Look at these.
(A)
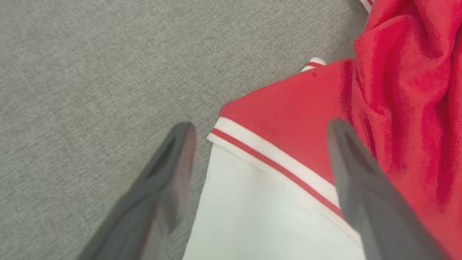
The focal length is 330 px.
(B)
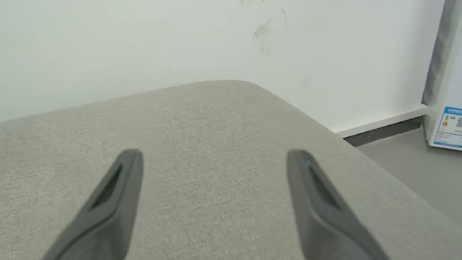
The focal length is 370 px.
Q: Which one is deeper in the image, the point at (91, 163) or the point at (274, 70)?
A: the point at (274, 70)
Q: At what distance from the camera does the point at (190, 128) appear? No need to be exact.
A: 42 cm
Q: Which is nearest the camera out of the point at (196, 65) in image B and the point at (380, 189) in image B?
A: the point at (380, 189) in image B
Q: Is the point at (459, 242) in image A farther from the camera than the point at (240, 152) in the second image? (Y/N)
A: N
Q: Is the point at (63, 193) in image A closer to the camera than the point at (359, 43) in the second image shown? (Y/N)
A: Y
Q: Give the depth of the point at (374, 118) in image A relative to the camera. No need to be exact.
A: 19 cm
